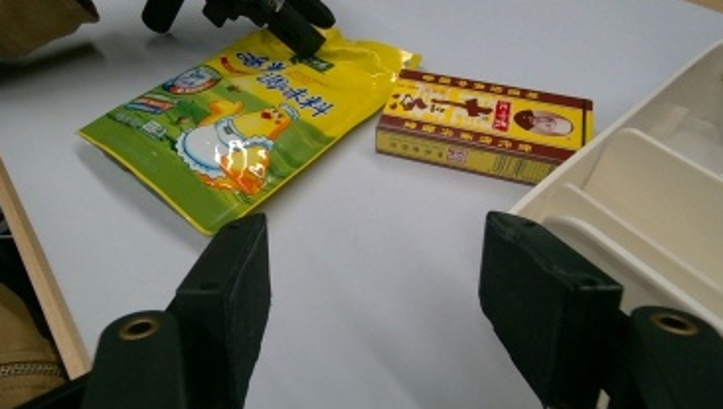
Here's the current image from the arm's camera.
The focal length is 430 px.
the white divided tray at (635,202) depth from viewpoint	20.5cm
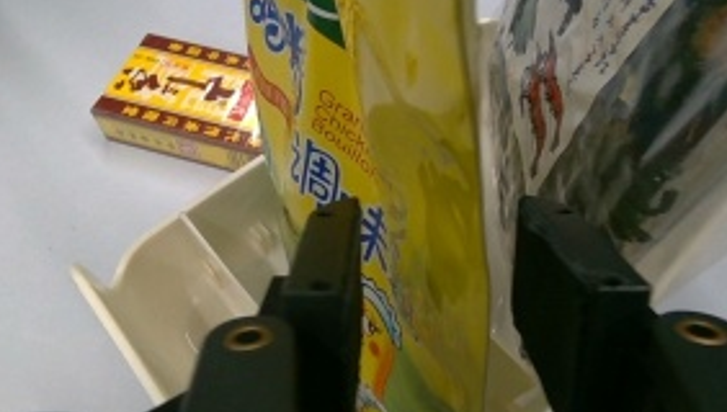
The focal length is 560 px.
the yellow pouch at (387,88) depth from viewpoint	8.8cm
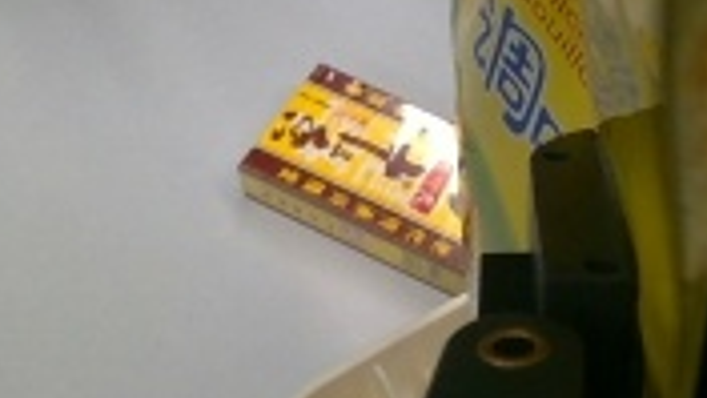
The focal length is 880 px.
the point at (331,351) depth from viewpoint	33.3cm
